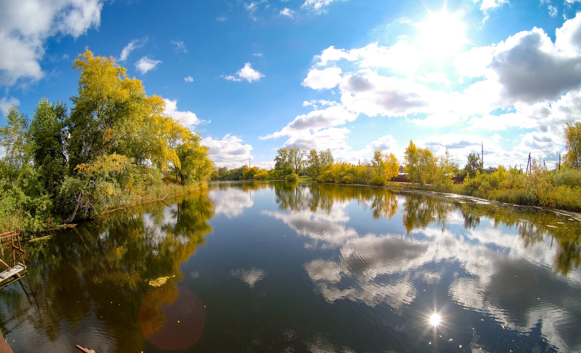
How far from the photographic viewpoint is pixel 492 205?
21031mm

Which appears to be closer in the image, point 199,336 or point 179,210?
point 199,336

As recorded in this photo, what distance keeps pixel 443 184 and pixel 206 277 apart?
38.5 metres

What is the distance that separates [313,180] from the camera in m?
76.6

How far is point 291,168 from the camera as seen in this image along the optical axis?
79.8 meters

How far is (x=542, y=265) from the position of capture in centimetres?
788

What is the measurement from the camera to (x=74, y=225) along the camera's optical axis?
579 inches

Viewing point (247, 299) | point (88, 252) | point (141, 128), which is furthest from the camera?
point (141, 128)

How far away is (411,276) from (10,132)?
21101 mm

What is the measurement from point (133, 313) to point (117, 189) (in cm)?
1332

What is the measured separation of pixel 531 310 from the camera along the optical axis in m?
5.43

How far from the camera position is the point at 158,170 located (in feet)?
68.9

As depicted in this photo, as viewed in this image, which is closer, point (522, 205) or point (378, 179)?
point (522, 205)

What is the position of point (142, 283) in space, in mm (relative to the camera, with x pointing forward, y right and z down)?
(6801, -4681, 3383)

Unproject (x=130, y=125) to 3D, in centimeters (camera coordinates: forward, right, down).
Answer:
(1584, -1172, -375)

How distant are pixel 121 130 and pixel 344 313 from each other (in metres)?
17.7

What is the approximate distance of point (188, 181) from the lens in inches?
1491

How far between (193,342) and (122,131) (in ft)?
52.2

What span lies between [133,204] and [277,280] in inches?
910

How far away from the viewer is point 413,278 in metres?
6.98

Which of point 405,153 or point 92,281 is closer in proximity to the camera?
point 92,281

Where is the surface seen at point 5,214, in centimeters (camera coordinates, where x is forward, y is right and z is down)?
(1064, -1409, 185)

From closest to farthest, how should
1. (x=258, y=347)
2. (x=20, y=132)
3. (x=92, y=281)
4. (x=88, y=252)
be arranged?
(x=258, y=347) < (x=92, y=281) < (x=88, y=252) < (x=20, y=132)
